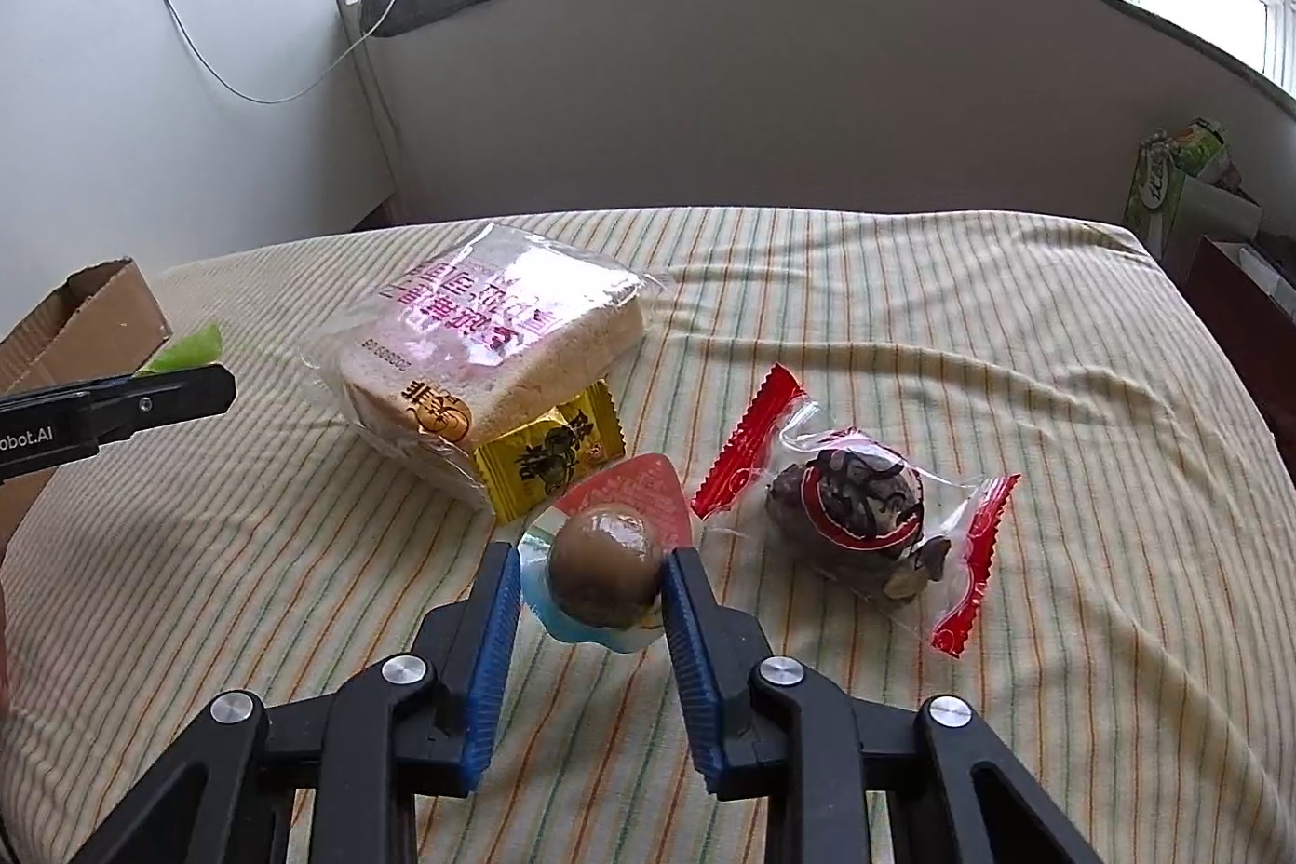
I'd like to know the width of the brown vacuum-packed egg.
It measures about 0.9 inches.

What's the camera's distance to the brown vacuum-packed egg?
It's roughly 4.5 inches from the lens.

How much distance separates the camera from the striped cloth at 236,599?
It's 6.5 inches away.

